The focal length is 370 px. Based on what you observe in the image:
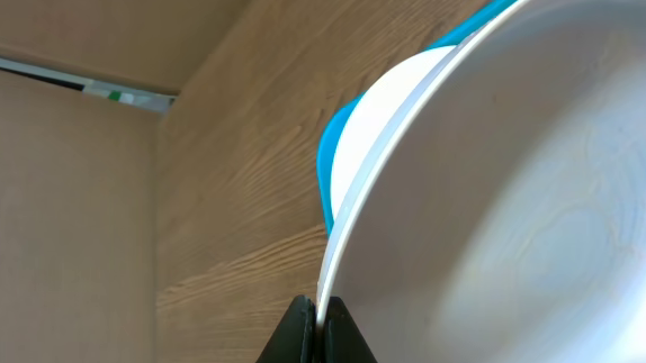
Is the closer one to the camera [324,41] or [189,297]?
[324,41]

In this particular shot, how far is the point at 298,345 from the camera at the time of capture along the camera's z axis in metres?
0.067

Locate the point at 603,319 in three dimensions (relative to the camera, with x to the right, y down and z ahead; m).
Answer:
(0.114, 0.056, 0.148)

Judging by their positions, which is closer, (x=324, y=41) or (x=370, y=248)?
(x=370, y=248)

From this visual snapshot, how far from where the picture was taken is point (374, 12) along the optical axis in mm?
360

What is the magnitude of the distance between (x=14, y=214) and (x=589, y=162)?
77.3 cm

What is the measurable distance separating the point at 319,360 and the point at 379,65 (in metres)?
0.311

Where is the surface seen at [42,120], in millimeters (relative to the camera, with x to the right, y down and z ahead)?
(-530, -115, 676)

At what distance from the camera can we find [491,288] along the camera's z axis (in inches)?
5.22

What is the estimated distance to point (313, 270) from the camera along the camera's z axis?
14.60 inches

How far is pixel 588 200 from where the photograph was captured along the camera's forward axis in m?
0.133

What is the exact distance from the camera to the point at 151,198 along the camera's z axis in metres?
0.755

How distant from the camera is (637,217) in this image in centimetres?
13.8

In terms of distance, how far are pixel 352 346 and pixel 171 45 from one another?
697mm

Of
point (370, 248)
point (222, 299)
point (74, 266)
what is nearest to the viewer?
point (370, 248)

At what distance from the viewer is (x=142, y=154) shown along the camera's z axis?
776mm

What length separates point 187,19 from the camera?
59.1cm

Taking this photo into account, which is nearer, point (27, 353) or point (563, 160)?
point (563, 160)

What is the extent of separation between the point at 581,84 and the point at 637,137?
33 mm

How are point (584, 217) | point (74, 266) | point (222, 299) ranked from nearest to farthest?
point (584, 217), point (222, 299), point (74, 266)

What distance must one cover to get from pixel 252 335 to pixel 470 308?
360 mm

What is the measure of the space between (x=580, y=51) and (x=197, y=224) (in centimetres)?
56.8

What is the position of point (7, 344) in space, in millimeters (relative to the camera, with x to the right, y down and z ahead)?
(-477, 247, 537)
